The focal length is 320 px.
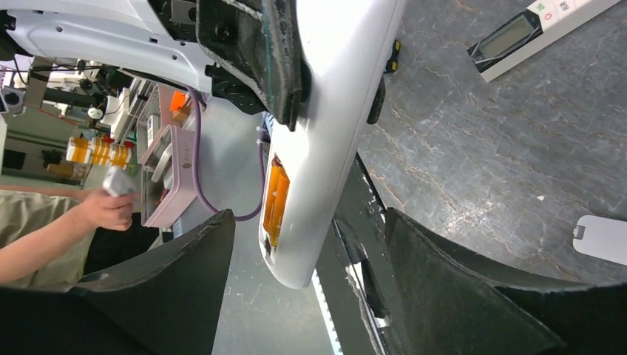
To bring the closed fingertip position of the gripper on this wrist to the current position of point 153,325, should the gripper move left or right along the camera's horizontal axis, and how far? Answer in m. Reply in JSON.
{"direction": "left", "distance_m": 0.035}

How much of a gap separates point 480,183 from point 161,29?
1.004 feet

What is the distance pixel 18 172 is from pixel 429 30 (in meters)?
5.284

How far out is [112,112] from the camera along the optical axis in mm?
1218

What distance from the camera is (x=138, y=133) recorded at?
3.101ft

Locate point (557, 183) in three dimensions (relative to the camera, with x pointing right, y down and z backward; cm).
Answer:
(18.7, 0.4, -24.0)

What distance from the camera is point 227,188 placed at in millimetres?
597

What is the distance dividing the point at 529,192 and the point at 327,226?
20.7 centimetres

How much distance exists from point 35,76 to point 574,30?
2.863 ft

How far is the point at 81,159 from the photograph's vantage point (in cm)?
377.9

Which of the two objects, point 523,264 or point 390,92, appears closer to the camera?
point 523,264

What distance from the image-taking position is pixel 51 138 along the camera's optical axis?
4.088 m

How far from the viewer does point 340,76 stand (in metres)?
0.088

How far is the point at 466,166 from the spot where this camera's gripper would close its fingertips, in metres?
0.204

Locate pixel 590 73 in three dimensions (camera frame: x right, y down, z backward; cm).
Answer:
(21.0, -7.9, -23.9)

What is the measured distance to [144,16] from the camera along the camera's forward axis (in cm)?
25.7

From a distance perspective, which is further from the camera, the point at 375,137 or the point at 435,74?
the point at 375,137

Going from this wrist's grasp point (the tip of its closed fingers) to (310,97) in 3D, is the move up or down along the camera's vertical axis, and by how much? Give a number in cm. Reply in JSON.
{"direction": "up", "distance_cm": 4.1}

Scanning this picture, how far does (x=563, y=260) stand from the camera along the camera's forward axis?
0.230 meters

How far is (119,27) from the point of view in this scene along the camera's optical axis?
331mm

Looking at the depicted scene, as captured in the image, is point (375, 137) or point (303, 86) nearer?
point (303, 86)

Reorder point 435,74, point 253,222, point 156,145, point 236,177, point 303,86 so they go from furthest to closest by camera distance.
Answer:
point 156,145
point 236,177
point 253,222
point 435,74
point 303,86

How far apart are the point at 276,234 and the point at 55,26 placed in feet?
1.119

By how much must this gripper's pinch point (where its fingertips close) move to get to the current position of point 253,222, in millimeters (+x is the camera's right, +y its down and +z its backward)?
(-91, 54, -361)

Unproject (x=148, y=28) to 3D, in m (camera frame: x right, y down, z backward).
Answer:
(-0.139, -0.127, -0.269)

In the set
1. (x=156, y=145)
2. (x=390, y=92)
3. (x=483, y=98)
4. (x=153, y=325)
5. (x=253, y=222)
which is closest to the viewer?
(x=153, y=325)

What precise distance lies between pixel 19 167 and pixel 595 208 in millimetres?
5408
